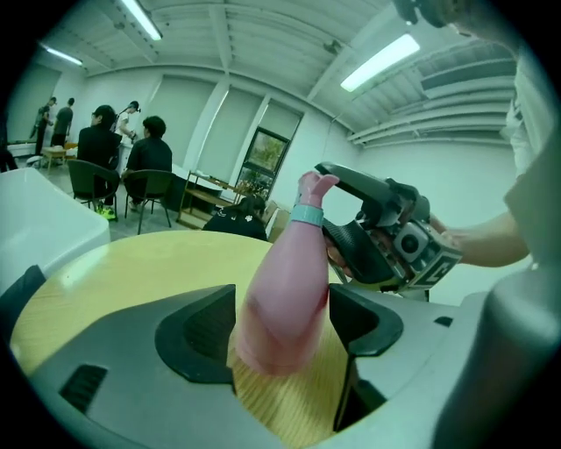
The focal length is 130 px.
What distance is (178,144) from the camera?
193.1 cm

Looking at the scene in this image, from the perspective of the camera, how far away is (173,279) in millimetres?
142

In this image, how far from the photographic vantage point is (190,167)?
2.035m

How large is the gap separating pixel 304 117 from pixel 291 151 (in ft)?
2.428

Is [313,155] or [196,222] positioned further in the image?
[313,155]

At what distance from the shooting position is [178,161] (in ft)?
6.677

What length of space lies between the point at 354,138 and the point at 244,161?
2.326 meters

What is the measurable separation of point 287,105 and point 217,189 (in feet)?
6.833

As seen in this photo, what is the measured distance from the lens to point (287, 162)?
7.719 feet

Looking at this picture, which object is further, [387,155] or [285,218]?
[387,155]

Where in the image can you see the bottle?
(285,289)

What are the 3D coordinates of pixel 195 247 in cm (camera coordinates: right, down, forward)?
(-17.0, 4.9, 22.9)

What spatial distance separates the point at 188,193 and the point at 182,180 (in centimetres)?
20.5

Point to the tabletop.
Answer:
[131, 272]

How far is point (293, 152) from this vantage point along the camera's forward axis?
231.4 cm

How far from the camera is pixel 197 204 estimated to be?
1.718m

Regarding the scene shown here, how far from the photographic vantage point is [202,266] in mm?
193

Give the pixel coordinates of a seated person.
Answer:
[149,159]

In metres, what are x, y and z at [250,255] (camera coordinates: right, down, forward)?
(-0.072, 0.072, 0.281)

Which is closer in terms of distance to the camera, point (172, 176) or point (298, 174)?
point (172, 176)
